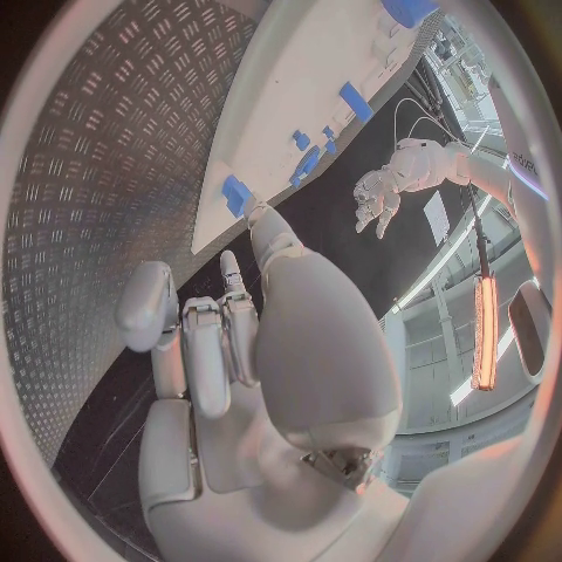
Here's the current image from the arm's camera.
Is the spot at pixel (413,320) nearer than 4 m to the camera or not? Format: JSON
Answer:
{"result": true}
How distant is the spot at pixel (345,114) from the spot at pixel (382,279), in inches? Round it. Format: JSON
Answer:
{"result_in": 45}
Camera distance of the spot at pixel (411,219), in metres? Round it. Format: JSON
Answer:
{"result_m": 0.87}
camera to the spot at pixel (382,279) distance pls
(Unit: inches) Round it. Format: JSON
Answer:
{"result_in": 42}
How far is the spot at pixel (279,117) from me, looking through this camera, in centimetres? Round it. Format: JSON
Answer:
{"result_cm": 9}
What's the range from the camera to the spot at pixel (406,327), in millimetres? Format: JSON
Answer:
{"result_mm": 2408}
